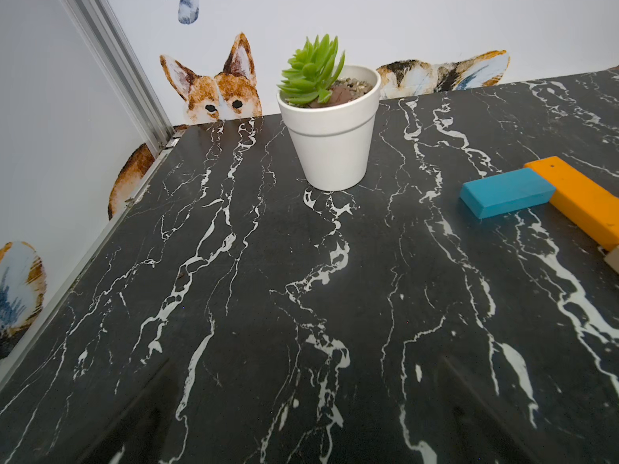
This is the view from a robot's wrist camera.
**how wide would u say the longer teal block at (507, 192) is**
0.033 metres

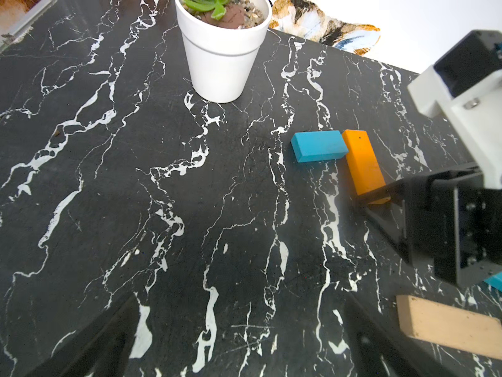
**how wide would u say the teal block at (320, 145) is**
0.033 metres

